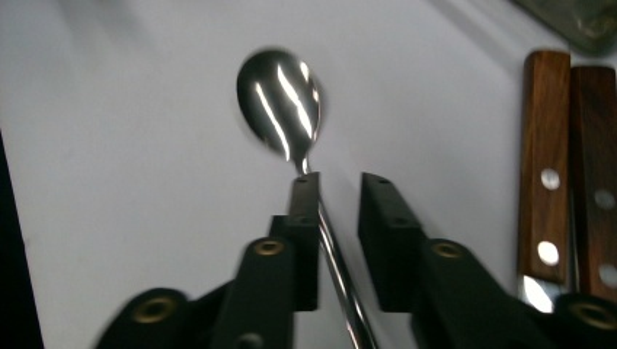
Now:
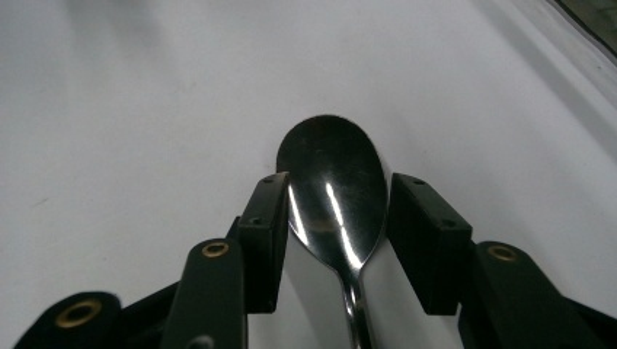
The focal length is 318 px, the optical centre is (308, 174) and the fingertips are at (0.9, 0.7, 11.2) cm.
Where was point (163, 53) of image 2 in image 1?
[143, 34]
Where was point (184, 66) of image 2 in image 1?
[161, 42]
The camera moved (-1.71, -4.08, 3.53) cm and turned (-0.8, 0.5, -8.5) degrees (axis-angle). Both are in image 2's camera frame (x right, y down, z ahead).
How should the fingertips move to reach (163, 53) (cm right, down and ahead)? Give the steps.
In image 1: (143, 34)
Lens distortion: small
Without the rotation = (143, 34) rotated by (0.8, -0.5, 8.5) degrees = (161, 5)
Shift in y = 5 - 53 = -48 px
Pixels from centre = 5 - 174 = -169 px
Depth = (focal length * move down - pixels from centre * move ahead) / shift = (318 * (-4.08) - (-169) * 3.53) / (-48) = (-1297.44 - (-596.57)) / (-48) = -700.87 / (-48) = 14.6 cm
Right of the camera = (x - centre x) * depth / focal length = (163 - 308) * 14.6 / 318 = -6.7 cm
Down from the camera = (y - centre y) * depth / focal length = (53 - 174) * 14.6 / 318 = -5.6 cm
From the fingertips = (right, down, depth) - fingertips = (-6.7, -5.6, 14.6) - (0.9, 0.7, 11.2) = (-7.6, -6.3, 3.4) cm
Would closing now pinch that exact spot? no
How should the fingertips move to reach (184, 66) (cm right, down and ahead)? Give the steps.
In image 1: (161, 42)
Lens distortion: small
Without the rotation = (161, 42) rotated by (0.8, -0.5, 8.5) degrees = (178, 16)
Shift in y = 16 - 66 = -50 px
Pixels from centre = 16 - 174 = -158 px
Depth = (focal length * move down - pixels from centre * move ahead) / shift = (318 * (-4.08) - (-158) * 3.53) / (-50) = (-1297.44 - (-557.74)) / (-50) = -739.7 / (-50) = 14.8 cm
Right of the camera = (x - centre x) * depth / focal length = (184 - 308) * 14.8 / 318 = -5.8 cm
Down from the camera = (y - centre y) * depth / focal length = (66 - 174) * 14.8 / 318 = -5.0 cm
From the fingertips = (right, down, depth) - fingertips = (-5.8, -5.0, 14.8) - (0.9, 0.7, 11.2) = (-6.7, -5.7, 3.6) cm
Would closing now pinch that exact spot? no
